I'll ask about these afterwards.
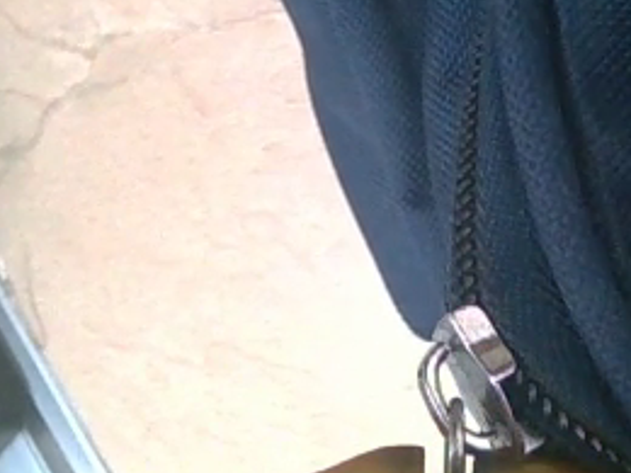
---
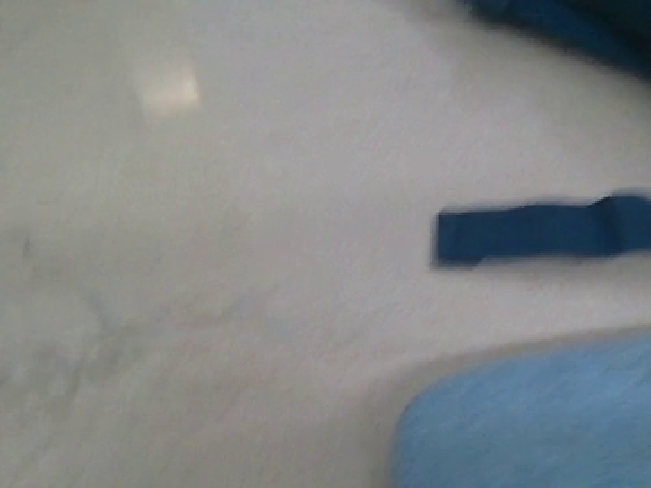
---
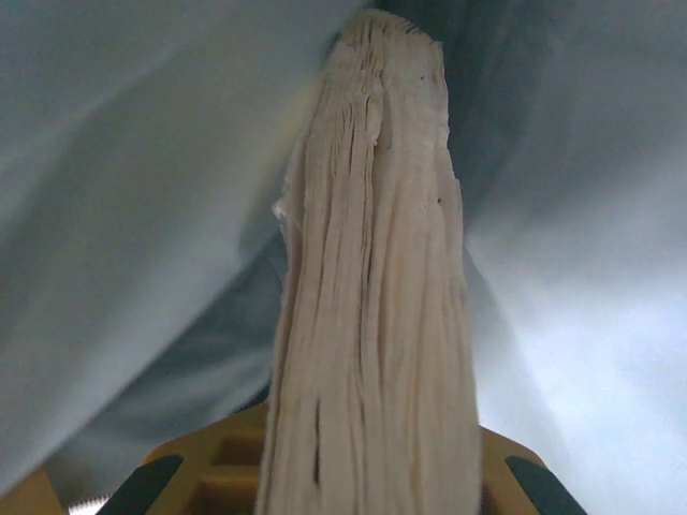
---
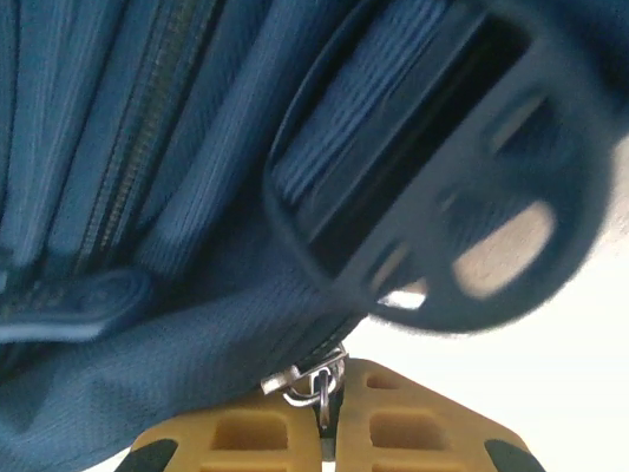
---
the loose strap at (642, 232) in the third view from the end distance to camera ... 221 millimeters.
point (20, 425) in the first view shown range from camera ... 266 millimeters.
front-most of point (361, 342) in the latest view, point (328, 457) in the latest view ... Point (328, 457) in the latest view.
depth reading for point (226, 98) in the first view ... 219 millimeters.
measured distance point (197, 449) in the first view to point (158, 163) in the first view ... 67 millimeters.
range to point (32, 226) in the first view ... 259 millimeters.
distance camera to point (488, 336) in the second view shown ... 215 millimeters.
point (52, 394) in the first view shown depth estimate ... 260 millimeters.
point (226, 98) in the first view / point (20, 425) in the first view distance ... 108 millimeters.
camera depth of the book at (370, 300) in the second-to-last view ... 63 millimeters.
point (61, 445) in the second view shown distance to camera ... 210 millimeters.
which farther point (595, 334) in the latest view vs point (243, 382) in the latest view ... Point (595, 334) in the latest view.
